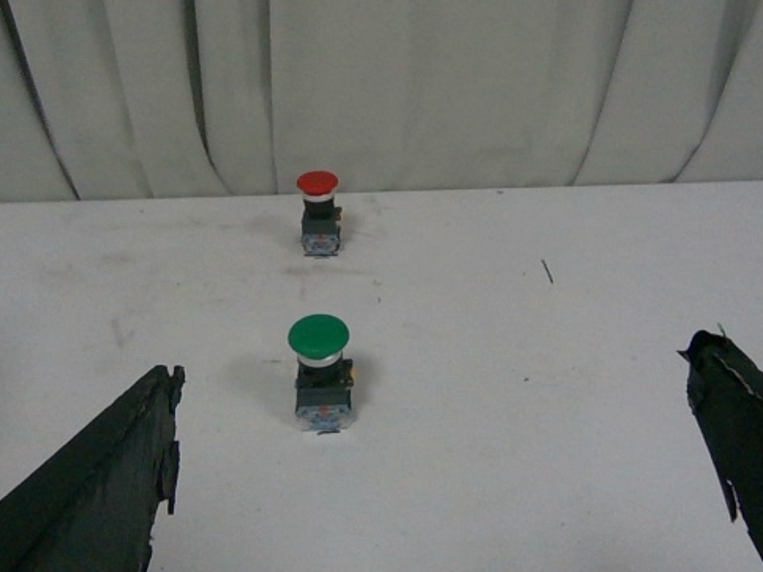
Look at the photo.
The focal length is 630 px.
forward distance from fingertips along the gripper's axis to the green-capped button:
22.7 centimeters
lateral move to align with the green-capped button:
Left 3.4 centimeters
